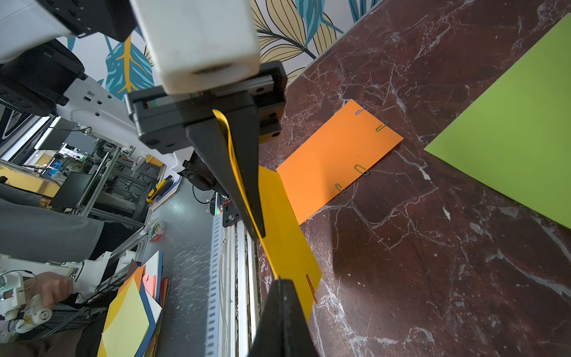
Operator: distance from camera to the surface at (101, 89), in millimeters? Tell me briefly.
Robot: Roughly 326 mm from the viewpoint.
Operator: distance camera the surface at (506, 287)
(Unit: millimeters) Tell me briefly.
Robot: Approximately 186 mm.
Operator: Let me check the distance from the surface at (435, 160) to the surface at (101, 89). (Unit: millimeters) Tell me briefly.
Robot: About 514 mm.
